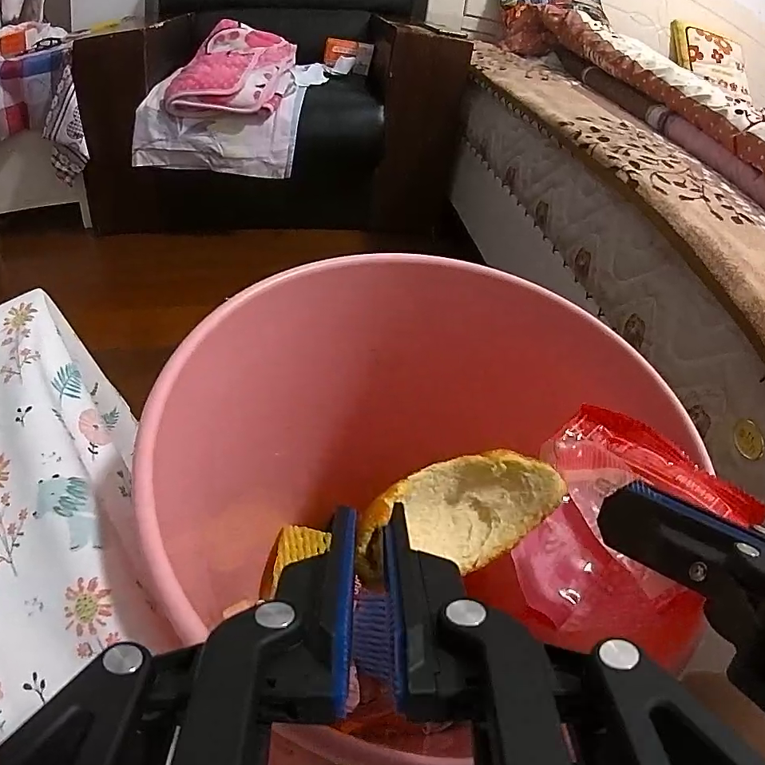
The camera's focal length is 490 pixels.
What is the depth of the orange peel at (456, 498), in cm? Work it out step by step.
Real size ≈ 3.3 cm
Edges: (437, 462), (490, 562)
Apparent size = sqrt((490 - 437)^2 + (562 - 462)^2) = 113 px
Depth = focal length * real size / apparent size = 490 * 3.3 / 113 = 14.3 cm
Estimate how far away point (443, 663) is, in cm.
7.0
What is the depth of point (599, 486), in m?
0.158
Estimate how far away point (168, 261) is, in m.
1.066
